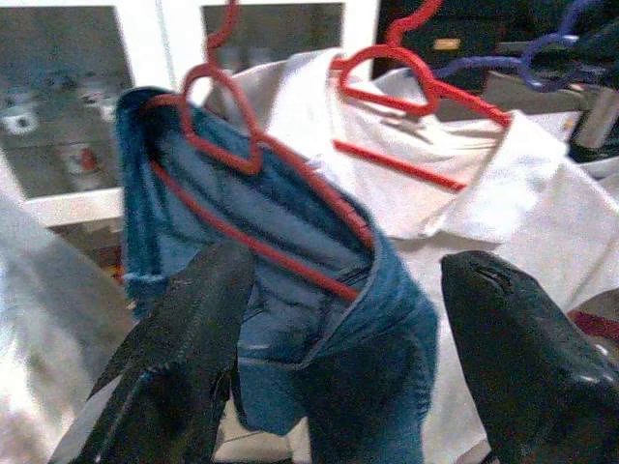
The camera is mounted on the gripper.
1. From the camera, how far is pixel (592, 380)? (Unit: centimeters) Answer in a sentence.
From the viewpoint of this photo, pixel (592, 380) is 5.8 cm away.
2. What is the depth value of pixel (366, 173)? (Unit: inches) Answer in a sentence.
The camera is separated from pixel (366, 173) by 13.0 in.
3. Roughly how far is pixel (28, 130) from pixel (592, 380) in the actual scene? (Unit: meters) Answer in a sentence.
As the crow flies, pixel (28, 130) to pixel (592, 380) is 0.921 m.
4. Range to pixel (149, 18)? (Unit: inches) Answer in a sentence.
From the lens, pixel (149, 18) is about 24.6 in away.
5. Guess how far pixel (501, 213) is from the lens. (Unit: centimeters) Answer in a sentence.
In camera coordinates, pixel (501, 213) has a depth of 26.6 cm.
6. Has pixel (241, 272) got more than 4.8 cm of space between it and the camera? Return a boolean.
True
